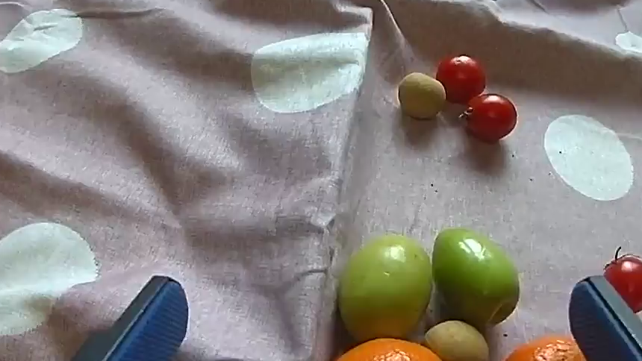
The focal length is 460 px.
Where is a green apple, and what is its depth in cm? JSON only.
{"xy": [475, 277], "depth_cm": 17.3}
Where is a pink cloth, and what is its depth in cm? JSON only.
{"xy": [172, 95], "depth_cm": 22.8}
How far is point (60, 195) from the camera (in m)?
0.179
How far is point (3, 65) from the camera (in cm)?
21.6
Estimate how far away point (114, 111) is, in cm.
21.3
